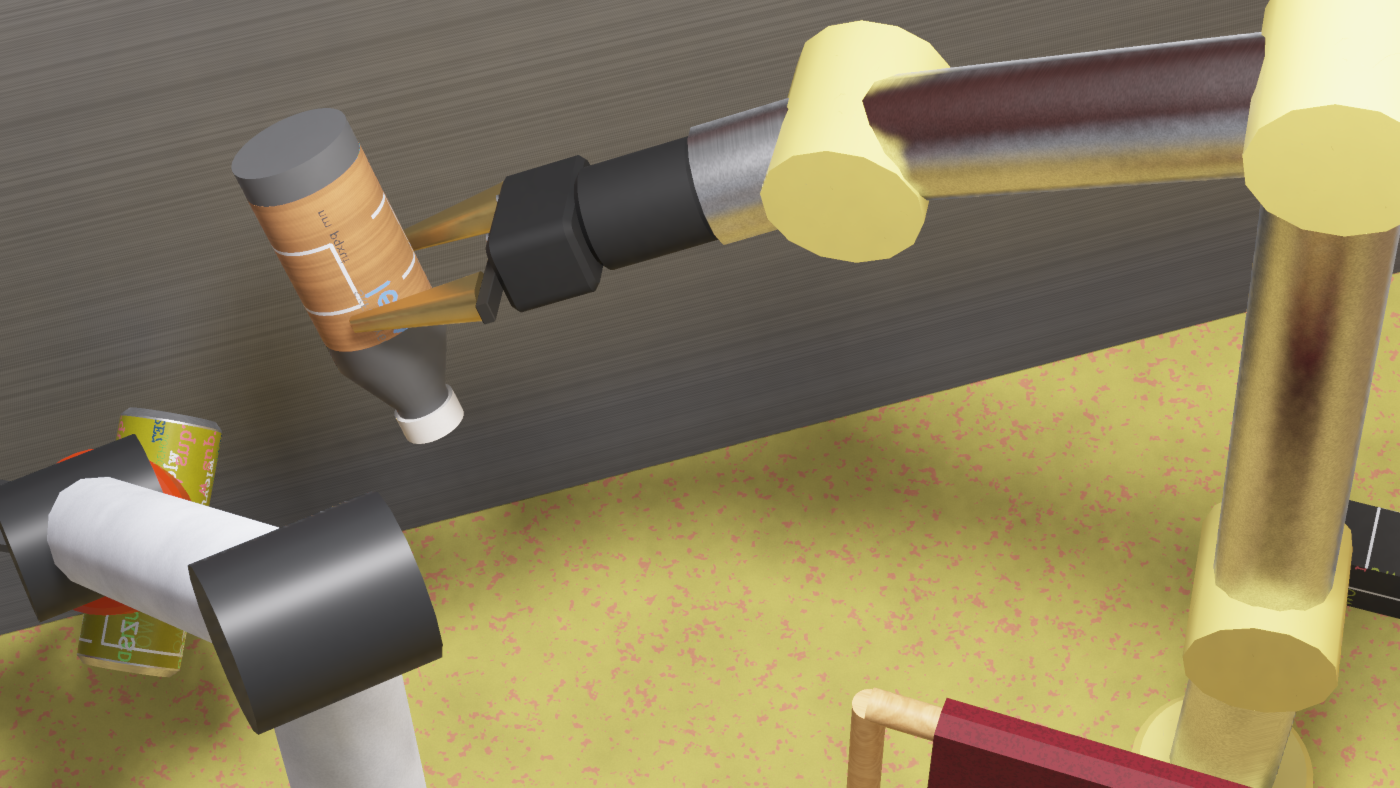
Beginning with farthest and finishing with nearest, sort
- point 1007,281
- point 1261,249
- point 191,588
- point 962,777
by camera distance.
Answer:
point 1007,281, point 962,777, point 1261,249, point 191,588

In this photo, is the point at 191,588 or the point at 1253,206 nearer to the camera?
the point at 191,588

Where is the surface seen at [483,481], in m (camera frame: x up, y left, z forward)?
(-0.052, 0.128, 1.689)

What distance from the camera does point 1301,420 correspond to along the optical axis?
3.927 feet

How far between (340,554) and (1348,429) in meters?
0.499

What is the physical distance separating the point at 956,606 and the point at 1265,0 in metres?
0.372

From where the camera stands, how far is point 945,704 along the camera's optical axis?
3.961ft

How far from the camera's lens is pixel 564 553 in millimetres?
1605

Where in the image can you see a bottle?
[348, 262]

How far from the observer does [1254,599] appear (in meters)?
1.309

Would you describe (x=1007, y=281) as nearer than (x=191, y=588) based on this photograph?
No

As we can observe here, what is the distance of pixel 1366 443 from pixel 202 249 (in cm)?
67.1

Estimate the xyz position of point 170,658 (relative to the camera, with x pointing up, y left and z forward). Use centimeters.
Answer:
(-13.6, 27.1, 146.8)

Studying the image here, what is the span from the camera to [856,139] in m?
1.210

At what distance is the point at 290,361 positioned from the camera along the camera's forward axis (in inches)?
60.95

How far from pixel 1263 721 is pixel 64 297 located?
0.635 meters

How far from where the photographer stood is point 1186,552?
5.255 ft

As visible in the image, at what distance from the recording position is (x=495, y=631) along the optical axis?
157.5 cm
